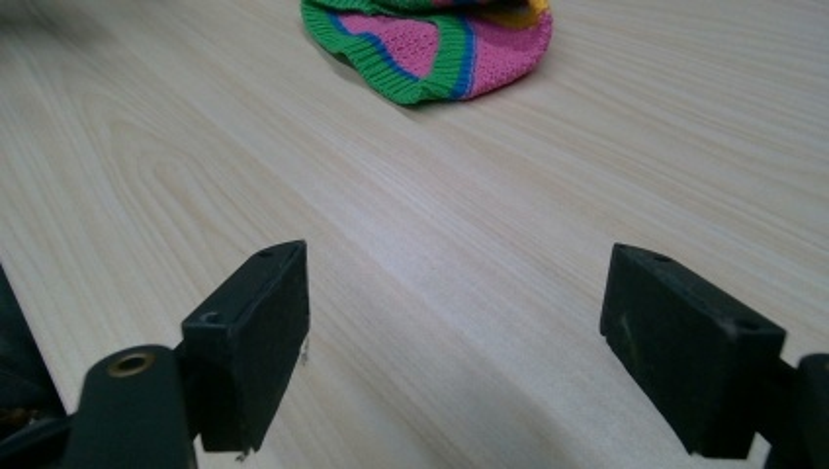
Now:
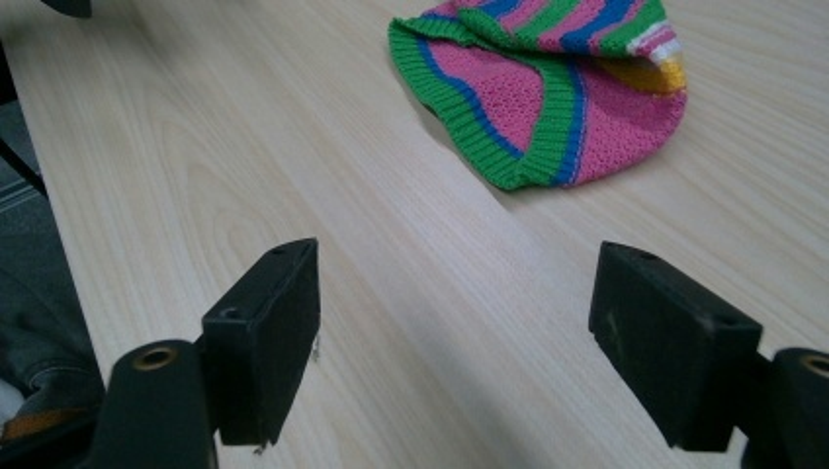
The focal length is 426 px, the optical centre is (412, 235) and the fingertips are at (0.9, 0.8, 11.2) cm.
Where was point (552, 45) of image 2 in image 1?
[444, 1]
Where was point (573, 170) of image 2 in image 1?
[468, 83]
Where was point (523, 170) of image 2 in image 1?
[424, 84]
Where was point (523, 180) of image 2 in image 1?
[425, 93]
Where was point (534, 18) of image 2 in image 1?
out of view
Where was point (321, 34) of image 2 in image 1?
[240, 19]
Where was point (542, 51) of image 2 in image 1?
[436, 7]
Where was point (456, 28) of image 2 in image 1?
[361, 1]
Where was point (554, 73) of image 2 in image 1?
[447, 22]
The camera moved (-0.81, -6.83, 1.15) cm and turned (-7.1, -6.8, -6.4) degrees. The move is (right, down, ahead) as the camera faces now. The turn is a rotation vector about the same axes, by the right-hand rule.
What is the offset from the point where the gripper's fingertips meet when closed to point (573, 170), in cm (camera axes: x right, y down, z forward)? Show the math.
In image 1: (468, 83)
Lens distortion: small
With the camera's turn undone = (468, 83) rotated by (7.1, 6.8, 6.4) degrees = (546, 26)
Parallax in y = 26 - 170 = -144 px
Pixels from centre = 26 - 235 = -209 px
Depth = (focal length * move down - pixels from centre * move ahead) / parallax = (426 * (-6.83) - (-209) * 1.15) / (-144) = (-2909.58 - (-240.35)) / (-144) = -2669.23 / (-144) = 18.5 cm
Right of the camera = (x - centre x) * depth / focal length = (573 - 412) * 18.5 / 426 = 7.0 cm
Down from the camera = (y - centre y) * depth / focal length = (170 - 235) * 18.5 / 426 = -2.8 cm
From the fingertips = (right, down, depth) - fingertips = (7.0, -2.8, 18.5) - (0.9, 0.8, 11.2) = (6.1, -3.6, 7.3) cm
Between the fingers? no
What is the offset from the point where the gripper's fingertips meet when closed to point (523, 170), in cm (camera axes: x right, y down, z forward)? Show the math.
In image 1: (424, 84)
Lens distortion: small
With the camera's turn undone = (424, 84) rotated by (7.1, 6.8, 6.4) degrees = (498, 24)
Parallax in y = 24 - 170 = -146 px
Pixels from centre = 24 - 235 = -211 px
Depth = (focal length * move down - pixels from centre * move ahead) / parallax = (426 * (-6.83) - (-211) * 1.15) / (-146) = (-2909.58 - (-242.65)) / (-146) = -2666.93 / (-146) = 18.3 cm
Right of the camera = (x - centre x) * depth / focal length = (523 - 412) * 18.3 / 426 = 4.8 cm
Down from the camera = (y - centre y) * depth / focal length = (170 - 235) * 18.3 / 426 = -2.8 cm
From the fingertips = (right, down, depth) - fingertips = (4.8, -2.8, 18.3) - (0.9, 0.8, 11.2) = (3.9, -3.6, 7.1) cm
Between the fingers? no
